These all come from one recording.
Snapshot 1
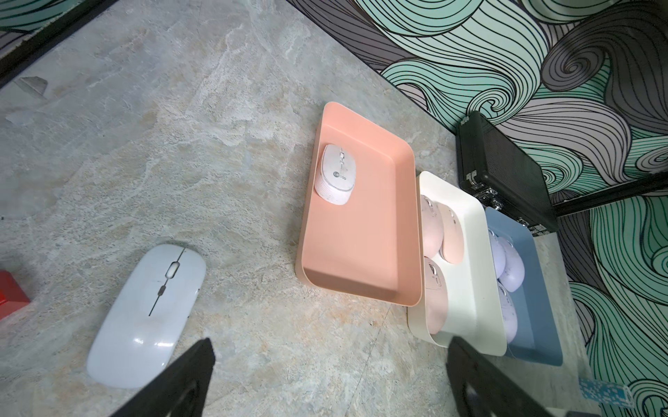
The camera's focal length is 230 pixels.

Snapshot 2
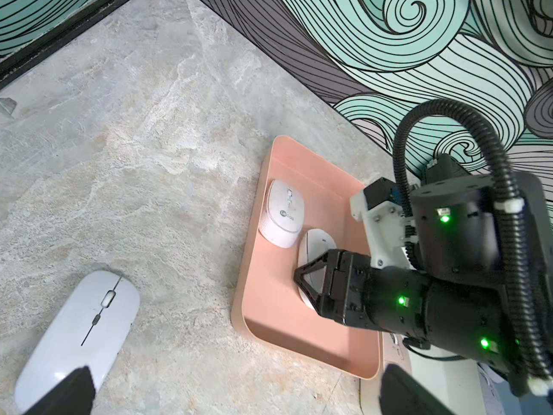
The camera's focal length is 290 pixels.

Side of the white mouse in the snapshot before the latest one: left.
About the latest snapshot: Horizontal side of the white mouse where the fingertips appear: right
